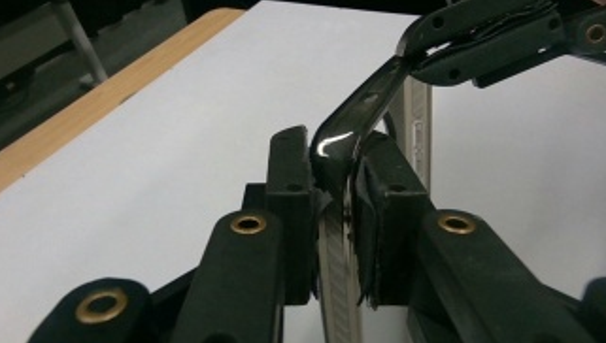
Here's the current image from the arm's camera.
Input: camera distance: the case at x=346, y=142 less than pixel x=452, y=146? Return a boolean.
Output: true
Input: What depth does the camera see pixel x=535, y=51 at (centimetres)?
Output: 11.9 cm
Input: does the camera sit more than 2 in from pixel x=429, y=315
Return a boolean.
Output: true
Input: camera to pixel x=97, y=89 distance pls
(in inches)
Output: 20.3 in
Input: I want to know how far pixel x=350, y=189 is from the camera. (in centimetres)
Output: 9.7 cm
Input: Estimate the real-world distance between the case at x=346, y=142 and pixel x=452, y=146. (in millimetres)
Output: 263 mm
